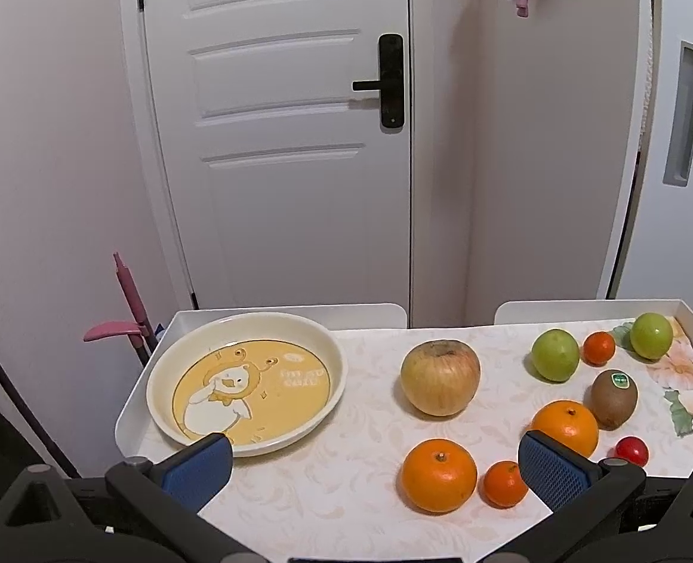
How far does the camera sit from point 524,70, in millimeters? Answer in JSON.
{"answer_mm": 791}
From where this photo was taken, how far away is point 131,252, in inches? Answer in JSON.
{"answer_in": 48.7}
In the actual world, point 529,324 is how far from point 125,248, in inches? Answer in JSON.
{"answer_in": 44.3}
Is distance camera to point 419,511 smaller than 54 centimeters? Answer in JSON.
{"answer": true}
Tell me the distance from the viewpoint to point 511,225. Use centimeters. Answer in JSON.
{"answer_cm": 97.5}
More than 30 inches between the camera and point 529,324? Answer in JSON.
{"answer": false}
